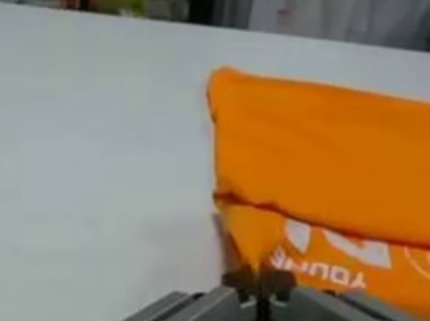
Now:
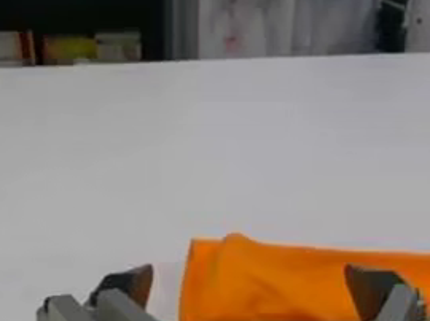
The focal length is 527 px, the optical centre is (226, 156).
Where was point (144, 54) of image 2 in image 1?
[191, 15]
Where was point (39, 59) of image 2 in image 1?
[83, 4]
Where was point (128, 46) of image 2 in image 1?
[176, 4]
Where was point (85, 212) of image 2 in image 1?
[132, 191]
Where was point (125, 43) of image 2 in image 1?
[173, 0]
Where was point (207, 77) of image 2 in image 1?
[273, 53]
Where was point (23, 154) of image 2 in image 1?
[66, 111]
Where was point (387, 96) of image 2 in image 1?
out of view
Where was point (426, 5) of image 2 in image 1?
out of view
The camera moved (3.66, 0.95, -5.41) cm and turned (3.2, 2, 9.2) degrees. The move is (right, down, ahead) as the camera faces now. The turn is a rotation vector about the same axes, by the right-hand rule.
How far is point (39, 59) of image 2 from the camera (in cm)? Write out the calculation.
Match in image 1: (83, 4)
Lens distortion: small
Without the rotation = (83, 4) rotated by (-3.2, -2, -9.2) degrees = (45, 60)
Parallax in x = 45 − 39 = 6 px, too small to triangulate
Estimated depth ≈ 171.0 cm
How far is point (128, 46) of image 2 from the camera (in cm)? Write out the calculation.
Match in image 1: (176, 4)
Lens distortion: small
Without the rotation = (176, 4) rotated by (-3.2, -2, -9.2) degrees = (137, 46)
Parallax in x = 137 − 128 = 9 px, too small to triangulate
Estimated depth ≈ 172.0 cm
